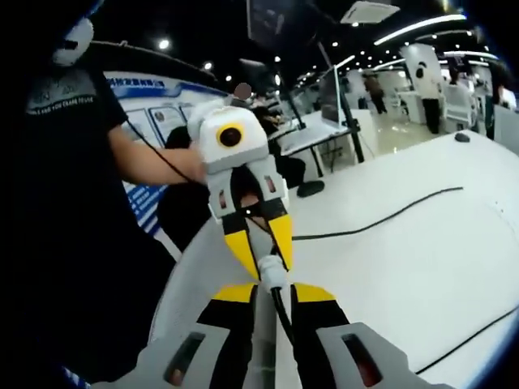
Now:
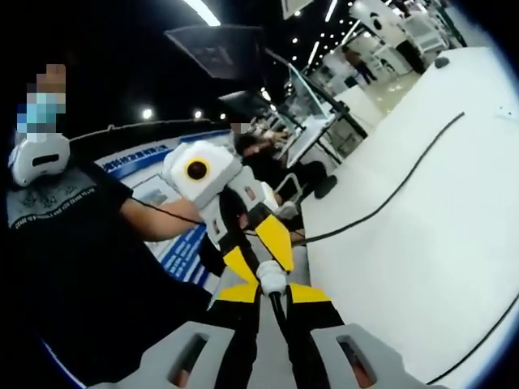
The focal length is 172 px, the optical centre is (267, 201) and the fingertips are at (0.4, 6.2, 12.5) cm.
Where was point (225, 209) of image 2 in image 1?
[234, 186]
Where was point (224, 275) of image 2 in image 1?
[194, 244]
